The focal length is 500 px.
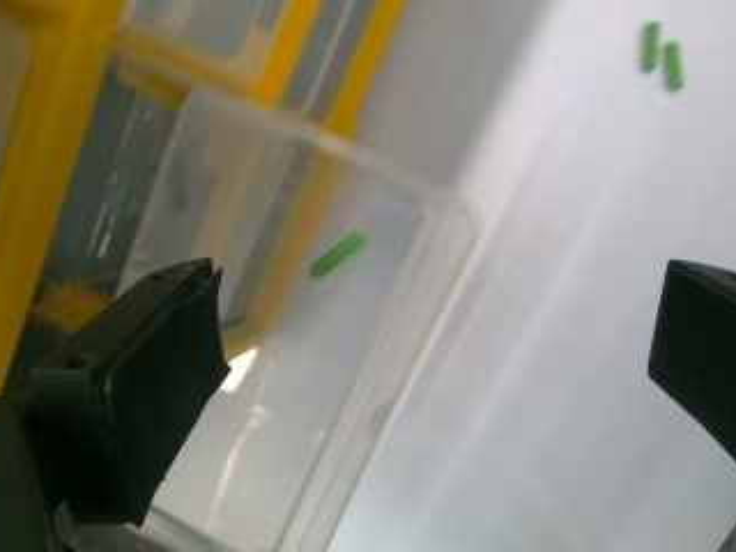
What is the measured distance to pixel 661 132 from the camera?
27.9cm

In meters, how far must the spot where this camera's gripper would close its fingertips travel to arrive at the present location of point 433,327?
0.212

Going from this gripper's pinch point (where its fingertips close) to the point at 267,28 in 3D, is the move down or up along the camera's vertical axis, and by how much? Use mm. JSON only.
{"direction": "up", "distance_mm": 103}

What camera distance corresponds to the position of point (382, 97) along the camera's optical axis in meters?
0.312

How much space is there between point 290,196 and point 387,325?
103 millimetres

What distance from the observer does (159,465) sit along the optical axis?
8.0 cm

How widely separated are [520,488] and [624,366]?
0.103m

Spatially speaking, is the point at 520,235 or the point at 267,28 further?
the point at 520,235

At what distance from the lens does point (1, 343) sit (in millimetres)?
130

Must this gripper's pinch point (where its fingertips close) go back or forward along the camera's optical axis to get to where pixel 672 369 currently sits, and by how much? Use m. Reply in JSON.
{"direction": "back", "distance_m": 0.019}

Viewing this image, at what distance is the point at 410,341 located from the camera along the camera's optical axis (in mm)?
326

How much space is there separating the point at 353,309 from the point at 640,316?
0.177 metres

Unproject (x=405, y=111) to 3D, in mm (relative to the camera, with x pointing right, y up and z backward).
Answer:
(24, 102, -310)

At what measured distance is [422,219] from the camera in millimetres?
315

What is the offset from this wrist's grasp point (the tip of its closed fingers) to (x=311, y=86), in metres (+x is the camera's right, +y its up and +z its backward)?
(-0.038, 0.091, -0.108)

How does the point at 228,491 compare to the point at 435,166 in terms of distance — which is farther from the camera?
the point at 228,491

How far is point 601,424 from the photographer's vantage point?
30.3 centimetres

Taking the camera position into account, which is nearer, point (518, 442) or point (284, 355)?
point (518, 442)

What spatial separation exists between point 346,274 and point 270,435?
129mm

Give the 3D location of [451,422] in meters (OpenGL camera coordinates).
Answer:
(0.055, -0.096, -0.325)

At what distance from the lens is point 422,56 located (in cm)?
30.4

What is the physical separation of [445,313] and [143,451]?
0.257m

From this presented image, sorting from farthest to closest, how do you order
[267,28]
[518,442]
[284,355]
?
1. [284,355]
2. [518,442]
3. [267,28]

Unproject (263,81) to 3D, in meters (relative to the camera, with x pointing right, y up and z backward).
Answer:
(-0.042, 0.077, -0.200)

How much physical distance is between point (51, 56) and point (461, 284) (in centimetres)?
24.6

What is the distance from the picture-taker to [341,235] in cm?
32.8

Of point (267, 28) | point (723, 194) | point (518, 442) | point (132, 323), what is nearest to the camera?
point (132, 323)
